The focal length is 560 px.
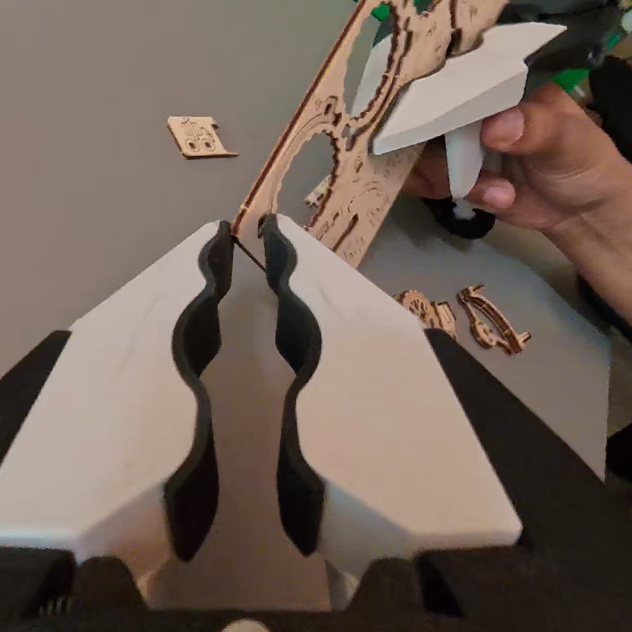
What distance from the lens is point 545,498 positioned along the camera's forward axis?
7.4 cm

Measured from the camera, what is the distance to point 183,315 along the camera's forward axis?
0.315 feet

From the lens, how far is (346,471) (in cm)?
7.4

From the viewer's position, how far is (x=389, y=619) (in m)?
0.056
